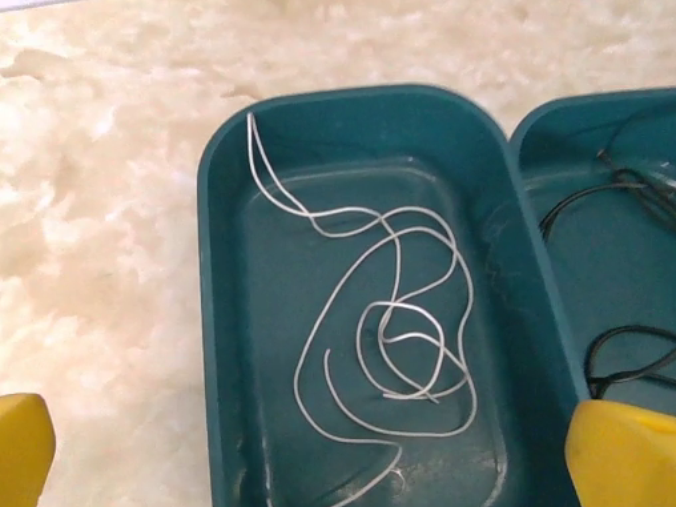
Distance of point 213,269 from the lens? 24.8 cm
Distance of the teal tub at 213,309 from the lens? 23.8 cm
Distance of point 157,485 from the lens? 27.0 cm
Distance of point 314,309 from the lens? 30.5 cm
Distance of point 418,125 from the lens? 30.8 cm
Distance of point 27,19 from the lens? 36.6 cm
